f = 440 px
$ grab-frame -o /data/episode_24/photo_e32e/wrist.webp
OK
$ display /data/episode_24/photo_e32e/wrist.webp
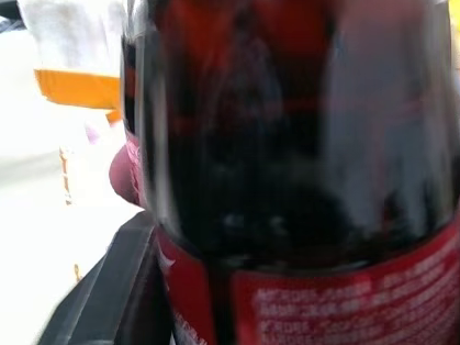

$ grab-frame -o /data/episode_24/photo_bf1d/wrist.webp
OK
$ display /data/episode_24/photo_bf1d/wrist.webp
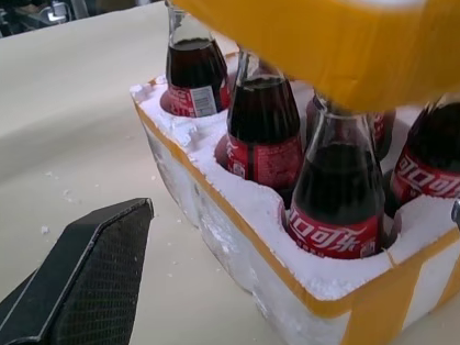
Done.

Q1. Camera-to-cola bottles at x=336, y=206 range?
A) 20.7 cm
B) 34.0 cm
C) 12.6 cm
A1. A

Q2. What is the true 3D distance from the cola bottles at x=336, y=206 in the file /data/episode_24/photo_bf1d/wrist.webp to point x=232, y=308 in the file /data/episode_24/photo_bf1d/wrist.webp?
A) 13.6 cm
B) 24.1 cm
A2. A

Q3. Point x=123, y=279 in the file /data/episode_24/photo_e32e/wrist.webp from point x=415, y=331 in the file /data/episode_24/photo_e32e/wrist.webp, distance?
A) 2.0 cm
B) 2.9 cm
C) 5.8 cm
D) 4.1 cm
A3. D

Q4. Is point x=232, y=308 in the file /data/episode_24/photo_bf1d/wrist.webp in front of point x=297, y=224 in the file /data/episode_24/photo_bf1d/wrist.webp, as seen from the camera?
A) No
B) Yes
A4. A

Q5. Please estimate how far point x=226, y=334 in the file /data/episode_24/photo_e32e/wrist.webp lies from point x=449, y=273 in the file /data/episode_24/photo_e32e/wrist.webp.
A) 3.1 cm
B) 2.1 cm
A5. A

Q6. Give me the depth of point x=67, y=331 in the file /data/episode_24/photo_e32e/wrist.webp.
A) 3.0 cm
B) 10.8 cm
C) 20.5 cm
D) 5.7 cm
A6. D

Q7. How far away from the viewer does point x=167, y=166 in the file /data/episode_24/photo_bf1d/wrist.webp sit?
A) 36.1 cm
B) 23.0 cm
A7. A

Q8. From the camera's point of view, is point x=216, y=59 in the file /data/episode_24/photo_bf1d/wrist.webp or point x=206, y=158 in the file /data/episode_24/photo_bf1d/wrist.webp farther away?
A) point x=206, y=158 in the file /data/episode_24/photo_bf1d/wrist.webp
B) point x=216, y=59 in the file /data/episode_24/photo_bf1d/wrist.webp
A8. B

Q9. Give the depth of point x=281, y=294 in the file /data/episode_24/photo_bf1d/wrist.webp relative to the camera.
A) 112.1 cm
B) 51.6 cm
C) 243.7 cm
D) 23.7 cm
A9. D

